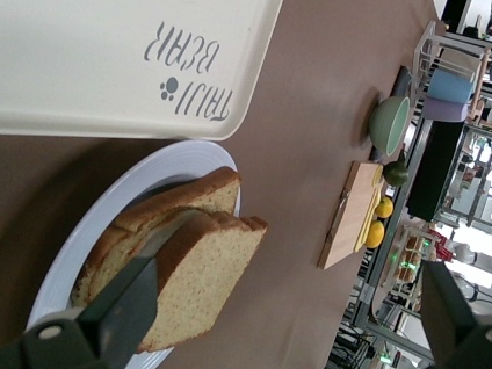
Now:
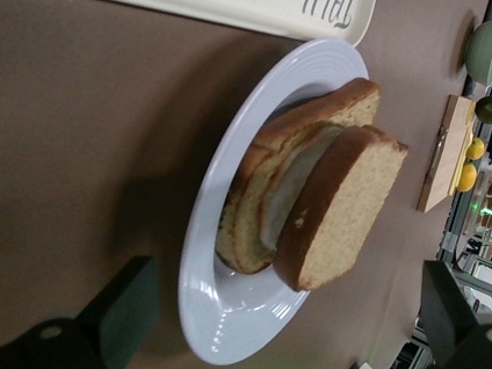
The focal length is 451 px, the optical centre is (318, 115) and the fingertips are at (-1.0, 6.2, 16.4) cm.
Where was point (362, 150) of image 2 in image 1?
[200, 237]
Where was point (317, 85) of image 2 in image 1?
[181, 175]
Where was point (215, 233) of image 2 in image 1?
[68, 301]
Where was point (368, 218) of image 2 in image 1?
[223, 287]
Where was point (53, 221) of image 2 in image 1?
out of view
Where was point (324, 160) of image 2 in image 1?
[168, 244]
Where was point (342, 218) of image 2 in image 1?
[185, 291]
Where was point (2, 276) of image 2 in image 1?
out of view
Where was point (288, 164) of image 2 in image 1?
[144, 242]
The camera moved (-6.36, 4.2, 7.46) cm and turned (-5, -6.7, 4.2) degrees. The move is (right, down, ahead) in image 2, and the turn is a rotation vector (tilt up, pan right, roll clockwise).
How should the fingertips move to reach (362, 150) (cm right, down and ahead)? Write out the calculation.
Same point in image 1: (200, 237)
Lens distortion: small
Without the rotation = (200, 237) rotated by (5, 6.7, -4.2) degrees = (264, 199)
Parallax in x = 264 - 362 = -98 px
Pixels from centre = 264 - 318 = -54 px
Depth = (focal length * move right - pixels from centre * move ahead) / parallax = (451 * (-6.36) - (-54) * 7.46) / (-98) = (-2868.36 - (-402.84)) / (-98) = -2465.52 / (-98) = 25.2 cm
Right of the camera = (x - centre x) * depth / focal length = (362 - 318) * 25.2 / 451 = 2.5 cm
Down from the camera = (y - centre y) * depth / focal length = (150 - 115) * 25.2 / 451 = 2.0 cm
Offset = (right, down, depth) - fingertips = (2.5, 2.0, 25.2) - (-1.0, 6.2, 16.4) = (3.5, -4.2, 8.8) cm
Would the fingertips close on that exact spot? no
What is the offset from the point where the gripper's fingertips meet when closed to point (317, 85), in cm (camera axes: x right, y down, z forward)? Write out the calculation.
Same point in image 1: (181, 175)
Lens distortion: small
Without the rotation = (181, 175) rotated by (5, 6.7, -4.2) degrees = (241, 142)
Parallax in x = 241 - 317 = -76 px
Pixels from centre = 241 - 318 = -77 px
Depth = (focal length * move right - pixels from centre * move ahead) / parallax = (451 * (-6.36) - (-77) * 7.46) / (-76) = (-2868.36 - (-574.42)) / (-76) = -2293.94 / (-76) = 30.2 cm
Right of the camera = (x - centre x) * depth / focal length = (317 - 318) * 30.2 / 451 = -0.1 cm
Down from the camera = (y - centre y) * depth / focal length = (85 - 115) * 30.2 / 451 = -2.0 cm
Offset = (right, down, depth) - fingertips = (-0.1, -2.0, 30.2) - (-1.0, 6.2, 16.4) = (0.9, -8.2, 13.8) cm
Would the fingertips close on that exact spot? no
